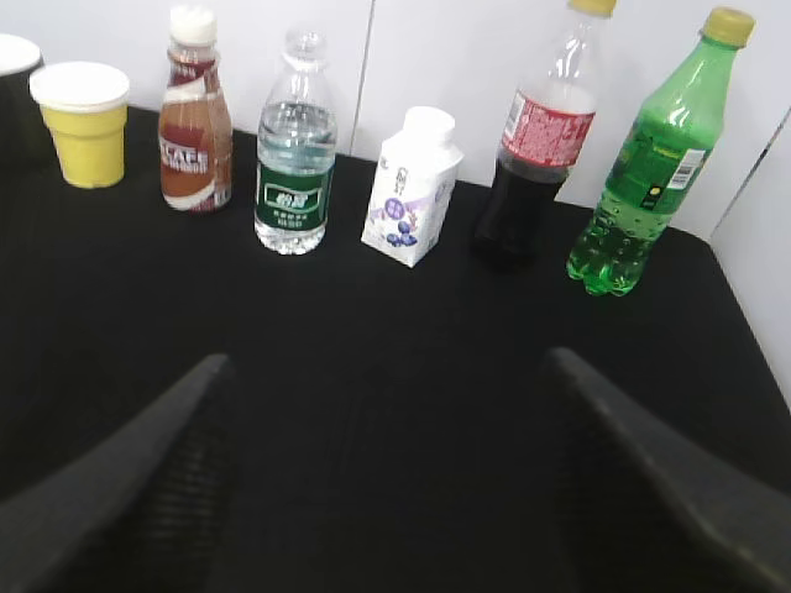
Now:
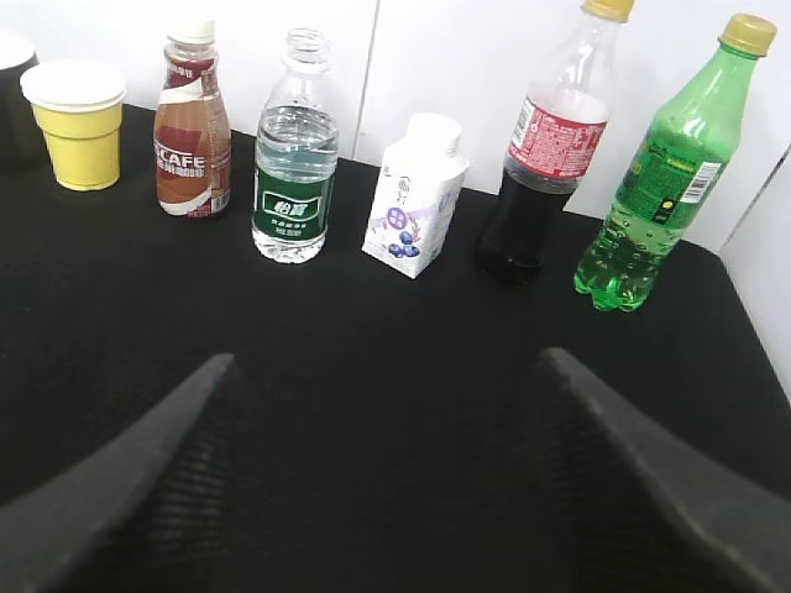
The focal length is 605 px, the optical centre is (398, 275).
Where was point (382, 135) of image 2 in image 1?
[379, 130]
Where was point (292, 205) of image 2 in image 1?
[293, 197]
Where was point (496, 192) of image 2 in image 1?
[489, 183]
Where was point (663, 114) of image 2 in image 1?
[648, 104]
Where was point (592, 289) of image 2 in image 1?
[585, 275]
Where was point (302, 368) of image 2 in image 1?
[306, 353]
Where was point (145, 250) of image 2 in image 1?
[152, 243]
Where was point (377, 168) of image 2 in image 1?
[374, 162]
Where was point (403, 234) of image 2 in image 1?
[401, 224]
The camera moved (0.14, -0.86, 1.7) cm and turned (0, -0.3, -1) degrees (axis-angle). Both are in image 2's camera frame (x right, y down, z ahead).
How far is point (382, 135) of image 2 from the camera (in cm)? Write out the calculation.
Match in image 1: (379, 130)
Lens distortion: small
With the camera's turn undone = (379, 130) rotated by (0, 0.3, 1) degrees = (385, 130)
Parallax in y = 130 - 135 = -5 px, too small to triangulate
Estimated depth ≈ 61.9 cm
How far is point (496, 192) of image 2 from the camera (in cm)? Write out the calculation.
Match in image 1: (489, 183)
Lens distortion: small
With the camera's turn undone = (489, 183) rotated by (0, 0.3, 1) degrees = (494, 185)
Parallax in y = 185 - 192 = -7 px, too small to triangulate
Estimated depth ≈ 63.6 cm
